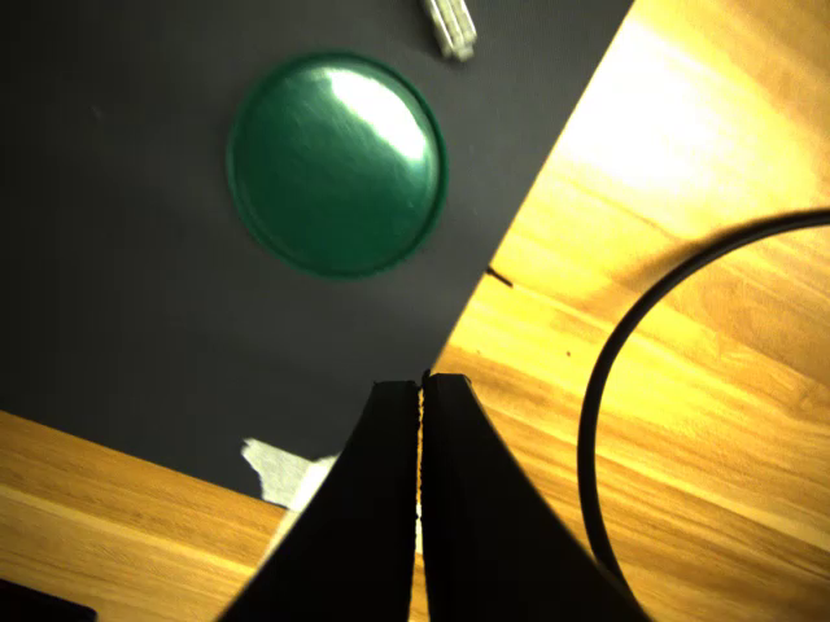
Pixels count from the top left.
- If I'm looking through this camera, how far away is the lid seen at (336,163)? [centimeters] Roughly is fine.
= 29
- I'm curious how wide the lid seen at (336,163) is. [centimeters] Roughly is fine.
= 8
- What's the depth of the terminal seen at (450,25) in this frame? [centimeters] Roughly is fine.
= 27
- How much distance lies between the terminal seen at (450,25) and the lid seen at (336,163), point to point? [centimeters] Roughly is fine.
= 6
